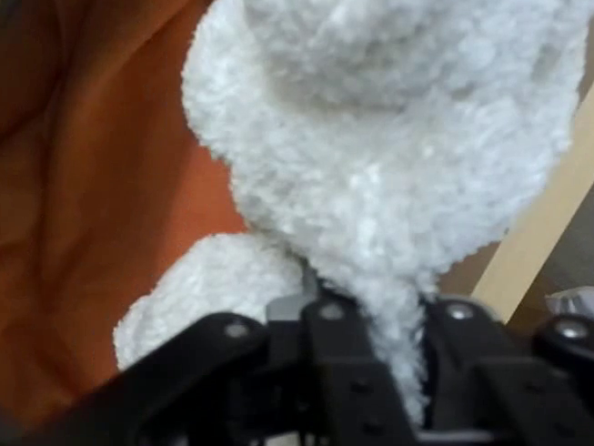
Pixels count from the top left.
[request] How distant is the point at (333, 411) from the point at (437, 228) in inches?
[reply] 1.9
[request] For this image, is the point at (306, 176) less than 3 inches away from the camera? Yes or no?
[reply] no
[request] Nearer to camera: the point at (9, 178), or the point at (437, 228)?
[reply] point at (437, 228)
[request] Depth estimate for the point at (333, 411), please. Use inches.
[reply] 3.6
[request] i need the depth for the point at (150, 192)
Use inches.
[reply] 17.0
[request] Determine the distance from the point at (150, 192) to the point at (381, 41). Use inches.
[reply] 13.3
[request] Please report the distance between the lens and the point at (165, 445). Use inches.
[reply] 3.8
